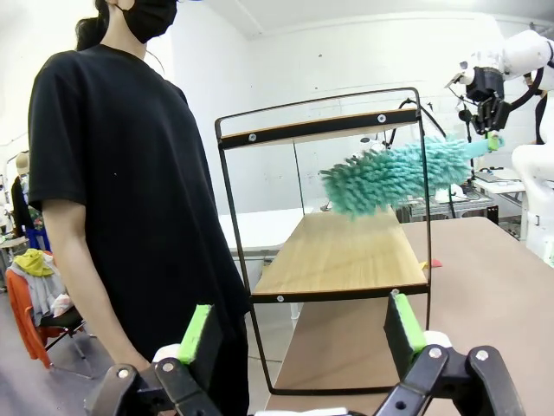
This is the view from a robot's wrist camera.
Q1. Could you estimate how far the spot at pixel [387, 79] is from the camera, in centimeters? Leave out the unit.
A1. 300.9

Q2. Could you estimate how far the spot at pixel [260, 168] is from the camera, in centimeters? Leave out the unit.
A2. 339.1

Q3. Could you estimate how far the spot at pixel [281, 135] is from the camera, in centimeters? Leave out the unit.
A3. 30.0

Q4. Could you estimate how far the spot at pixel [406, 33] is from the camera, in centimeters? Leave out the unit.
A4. 283.3

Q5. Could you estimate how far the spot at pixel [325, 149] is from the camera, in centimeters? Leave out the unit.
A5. 336.5

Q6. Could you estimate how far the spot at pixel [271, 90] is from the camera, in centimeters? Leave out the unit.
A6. 326.1

